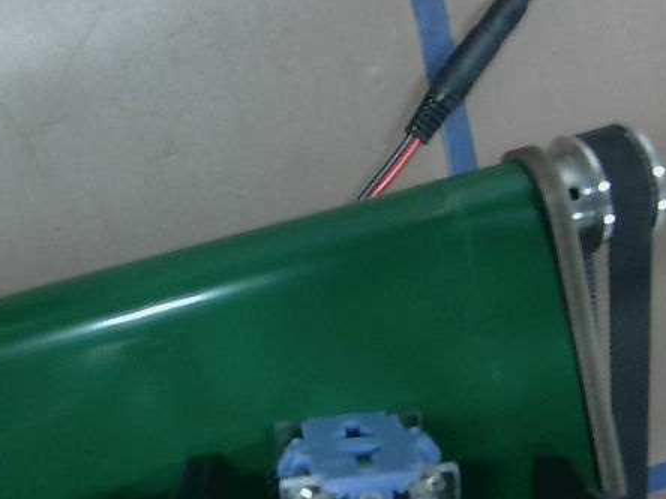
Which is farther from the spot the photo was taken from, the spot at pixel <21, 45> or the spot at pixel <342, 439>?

the spot at pixel <21, 45>

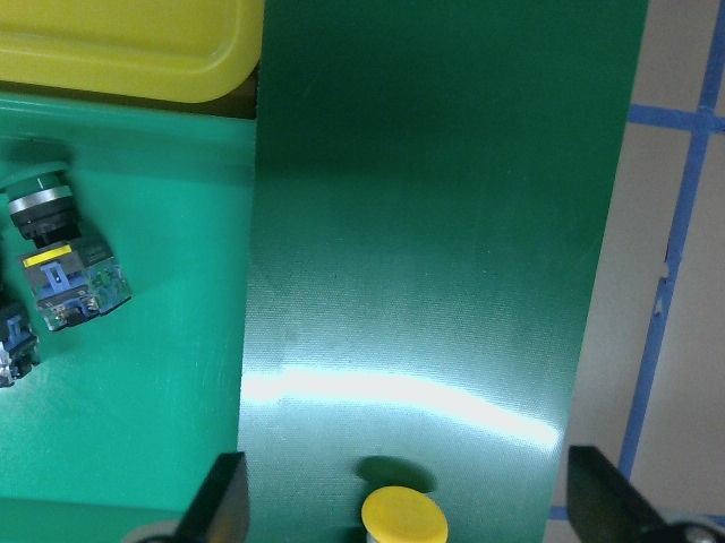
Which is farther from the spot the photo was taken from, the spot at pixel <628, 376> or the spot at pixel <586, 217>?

the spot at pixel <628, 376>

